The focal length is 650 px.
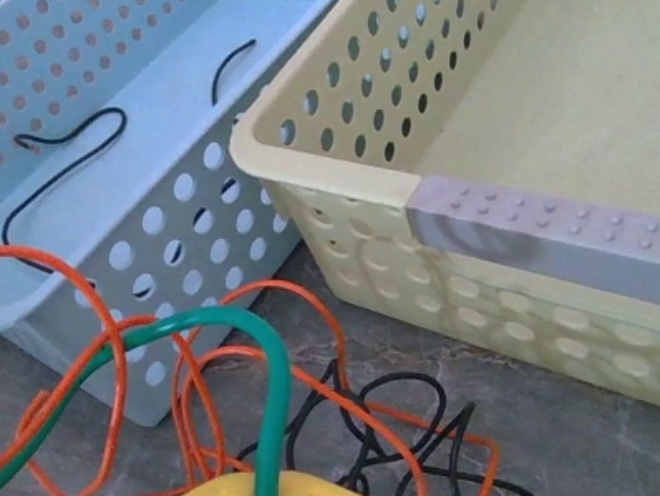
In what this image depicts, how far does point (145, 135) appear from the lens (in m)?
0.355

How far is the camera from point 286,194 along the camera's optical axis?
0.640 feet

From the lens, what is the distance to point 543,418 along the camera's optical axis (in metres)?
0.195

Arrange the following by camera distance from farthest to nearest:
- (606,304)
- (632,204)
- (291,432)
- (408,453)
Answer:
(632,204) > (291,432) > (408,453) > (606,304)

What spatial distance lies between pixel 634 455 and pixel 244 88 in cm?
15.3

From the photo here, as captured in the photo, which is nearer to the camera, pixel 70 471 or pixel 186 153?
pixel 186 153

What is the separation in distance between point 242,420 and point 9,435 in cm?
10.0

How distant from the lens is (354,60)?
227mm

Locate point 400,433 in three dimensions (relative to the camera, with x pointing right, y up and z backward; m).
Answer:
(0.022, -0.058, -0.203)

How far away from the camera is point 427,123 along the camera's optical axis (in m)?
0.276

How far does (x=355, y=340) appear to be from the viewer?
0.230 metres

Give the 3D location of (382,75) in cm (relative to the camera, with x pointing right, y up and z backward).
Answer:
(1.9, 6.3, -24.2)

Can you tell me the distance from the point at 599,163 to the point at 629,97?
39 millimetres

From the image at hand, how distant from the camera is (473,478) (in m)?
0.183

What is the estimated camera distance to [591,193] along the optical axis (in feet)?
0.793

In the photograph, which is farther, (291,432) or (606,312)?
(291,432)

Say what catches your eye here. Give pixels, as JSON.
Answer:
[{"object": "green cable", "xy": [267, 418]}]

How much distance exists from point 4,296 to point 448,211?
9.41 inches
